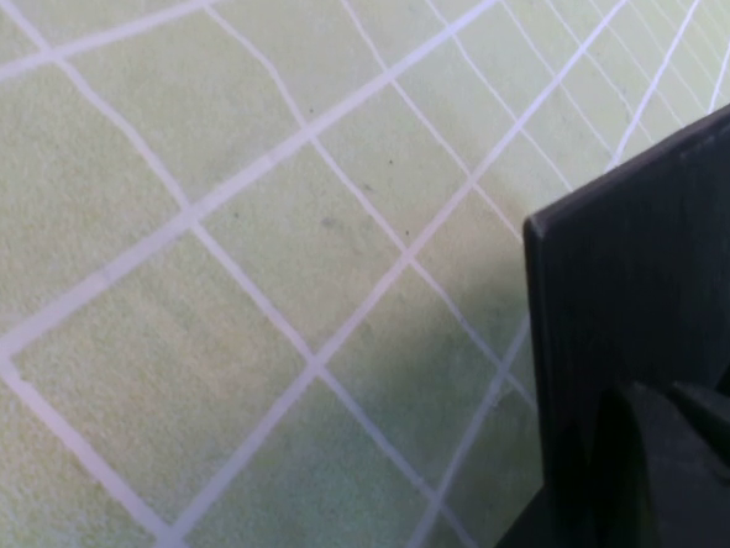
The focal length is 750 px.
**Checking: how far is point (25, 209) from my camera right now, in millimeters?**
130

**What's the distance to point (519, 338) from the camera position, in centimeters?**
20.7

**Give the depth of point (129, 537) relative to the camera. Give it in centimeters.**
11.7

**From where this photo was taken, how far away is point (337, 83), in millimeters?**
208

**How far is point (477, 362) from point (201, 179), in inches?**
3.3

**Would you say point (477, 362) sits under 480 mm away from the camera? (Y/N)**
Y

